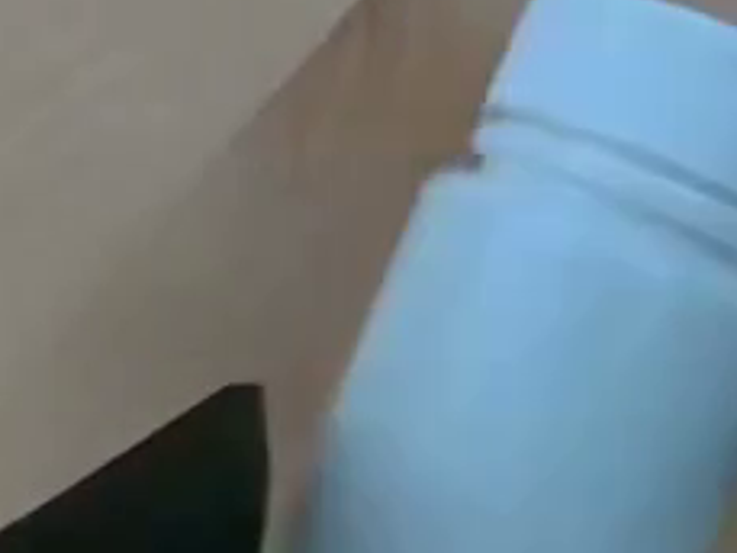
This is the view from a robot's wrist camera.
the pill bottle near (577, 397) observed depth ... 0.09 m
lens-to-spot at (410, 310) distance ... 0.10 m
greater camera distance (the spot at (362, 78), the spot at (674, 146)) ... the spot at (362, 78)
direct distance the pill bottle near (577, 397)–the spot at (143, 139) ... 0.06 m
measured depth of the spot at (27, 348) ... 0.13 m
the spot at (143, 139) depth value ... 0.13 m
